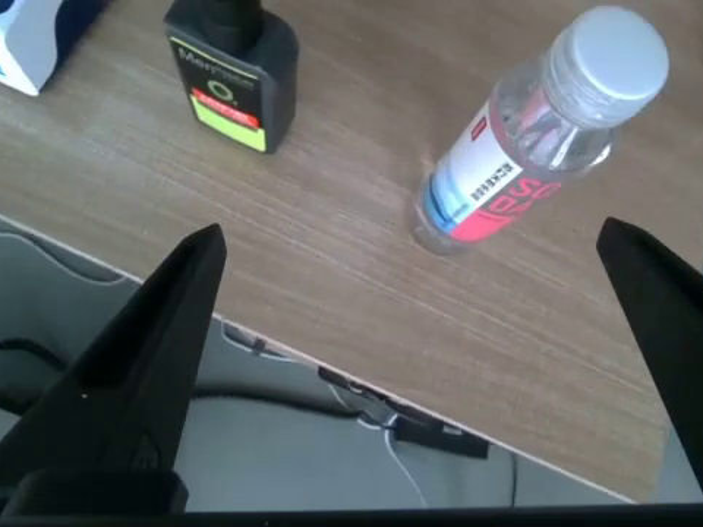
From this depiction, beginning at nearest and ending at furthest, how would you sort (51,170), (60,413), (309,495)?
(60,413) → (51,170) → (309,495)

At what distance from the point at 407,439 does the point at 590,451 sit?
74.9 centimetres

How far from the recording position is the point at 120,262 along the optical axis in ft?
1.004

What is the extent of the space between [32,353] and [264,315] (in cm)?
78.5

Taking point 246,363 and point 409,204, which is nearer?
point 409,204

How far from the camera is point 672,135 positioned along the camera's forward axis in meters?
0.394

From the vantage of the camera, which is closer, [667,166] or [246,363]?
[667,166]

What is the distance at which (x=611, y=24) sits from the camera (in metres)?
0.135

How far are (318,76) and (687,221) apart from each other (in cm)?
31.7

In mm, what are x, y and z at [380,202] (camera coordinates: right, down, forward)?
(21, -44, 342)

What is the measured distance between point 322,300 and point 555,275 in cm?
17.4

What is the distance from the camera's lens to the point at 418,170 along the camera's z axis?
1.151 ft

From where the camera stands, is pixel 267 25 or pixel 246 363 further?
pixel 246 363

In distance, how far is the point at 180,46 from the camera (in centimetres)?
24.2

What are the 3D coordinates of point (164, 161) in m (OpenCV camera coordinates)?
(-0.125, -0.068, 0.325)

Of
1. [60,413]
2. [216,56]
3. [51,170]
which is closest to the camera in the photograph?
[60,413]

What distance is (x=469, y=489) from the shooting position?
1037mm

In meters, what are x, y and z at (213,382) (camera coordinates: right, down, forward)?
(-0.286, 0.248, 1.006)

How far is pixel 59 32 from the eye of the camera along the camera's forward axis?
31.1cm

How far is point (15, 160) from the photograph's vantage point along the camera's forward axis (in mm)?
310

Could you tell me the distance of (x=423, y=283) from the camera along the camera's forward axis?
1.096 feet

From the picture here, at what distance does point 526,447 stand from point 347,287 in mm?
164

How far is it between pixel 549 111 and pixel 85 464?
159 millimetres
